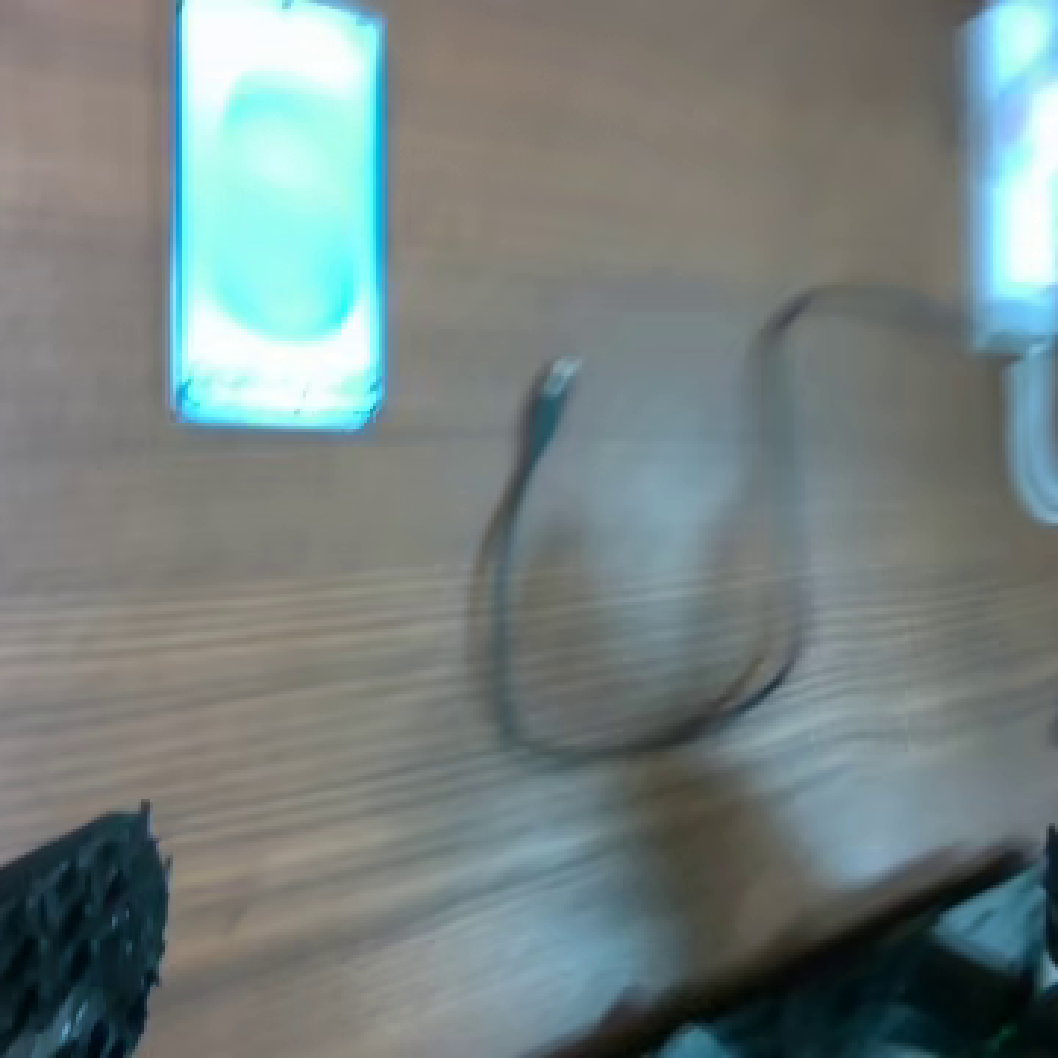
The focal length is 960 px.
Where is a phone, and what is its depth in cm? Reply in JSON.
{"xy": [274, 339], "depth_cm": 34.1}
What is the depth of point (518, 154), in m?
0.40
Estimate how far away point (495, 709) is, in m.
0.40
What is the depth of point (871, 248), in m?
0.52
